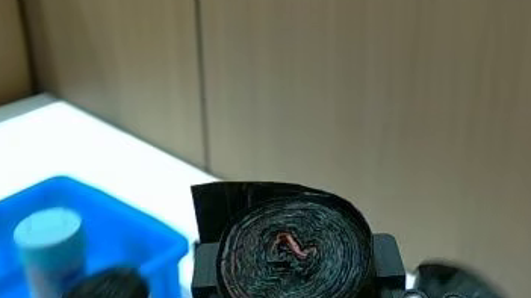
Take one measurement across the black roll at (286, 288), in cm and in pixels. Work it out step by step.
True size ≈ 3.6 cm
Edges: (220, 295), (372, 280)
Size in the image = √((372 - 220)² + (295 - 280)²) = 153 px
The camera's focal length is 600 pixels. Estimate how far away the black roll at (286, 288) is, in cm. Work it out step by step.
Depth = focal length · true size / size in the image = 600 · 3.6 / 153 = 14.1 cm
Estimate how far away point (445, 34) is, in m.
0.443
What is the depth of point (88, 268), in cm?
51.2
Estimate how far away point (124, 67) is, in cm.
76.0
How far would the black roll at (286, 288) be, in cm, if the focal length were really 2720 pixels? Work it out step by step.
Depth = focal length · true size / size in the image = 2720 · 3.6 / 153 = 64.0 cm
